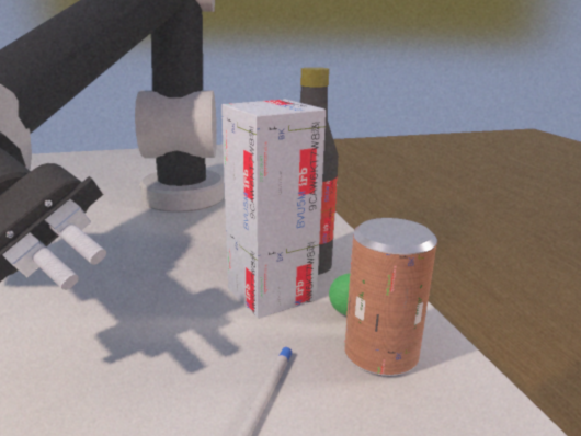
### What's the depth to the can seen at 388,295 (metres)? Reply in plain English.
That's 0.389 meters.

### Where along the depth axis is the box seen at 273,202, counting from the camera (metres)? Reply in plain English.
It's about 0.462 meters away.

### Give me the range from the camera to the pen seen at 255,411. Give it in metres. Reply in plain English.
0.366 meters from the camera.

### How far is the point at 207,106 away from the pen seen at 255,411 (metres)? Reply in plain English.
Just about 0.498 meters.

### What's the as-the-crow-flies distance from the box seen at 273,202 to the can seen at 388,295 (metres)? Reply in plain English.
My estimate is 0.140 meters.

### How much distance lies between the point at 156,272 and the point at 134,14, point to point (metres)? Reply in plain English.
Estimated: 0.329 meters.

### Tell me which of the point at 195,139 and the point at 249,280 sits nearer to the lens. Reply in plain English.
The point at 249,280 is the nearer one.

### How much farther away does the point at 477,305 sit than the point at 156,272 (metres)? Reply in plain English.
The point at 477,305 is farther by 1.690 meters.

